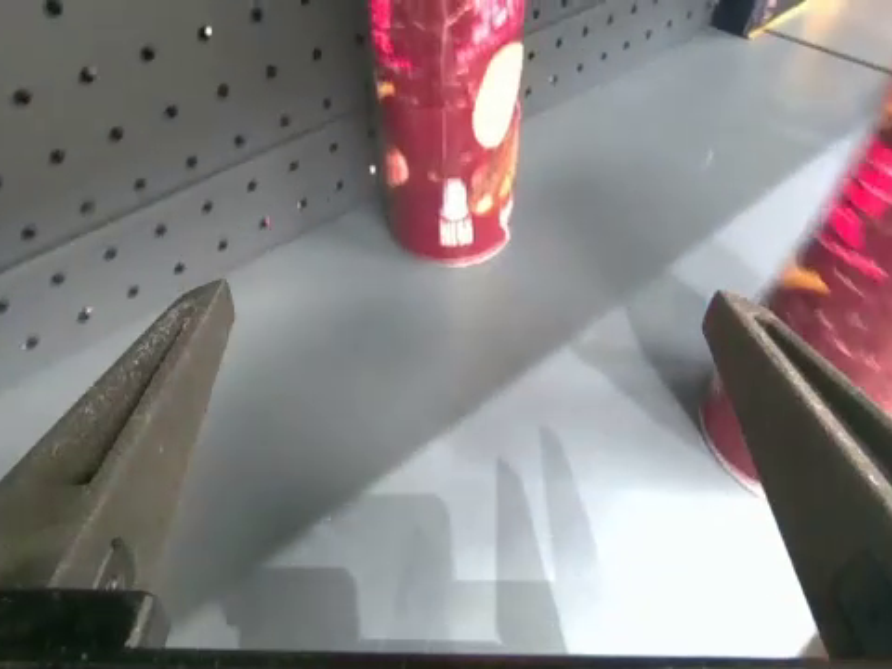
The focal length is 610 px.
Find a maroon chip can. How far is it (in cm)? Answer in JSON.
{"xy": [446, 43], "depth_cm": 23.4}
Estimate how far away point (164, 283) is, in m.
0.300
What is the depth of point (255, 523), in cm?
22.5
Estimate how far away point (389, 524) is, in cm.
22.3
